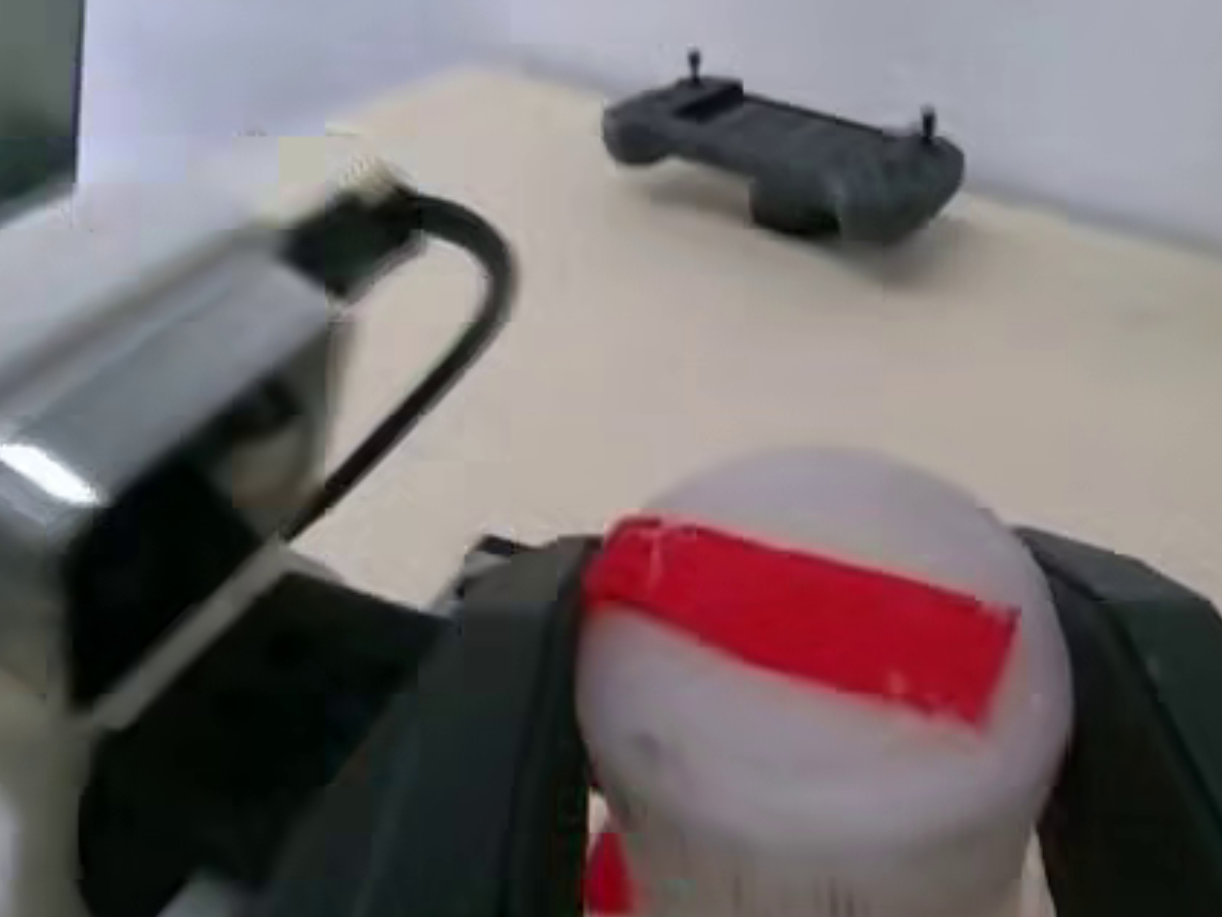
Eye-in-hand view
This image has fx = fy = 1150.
How long is the red strip at x=866, y=634 from one end to the other?
(a) 0.03m
(b) 0.02m
a

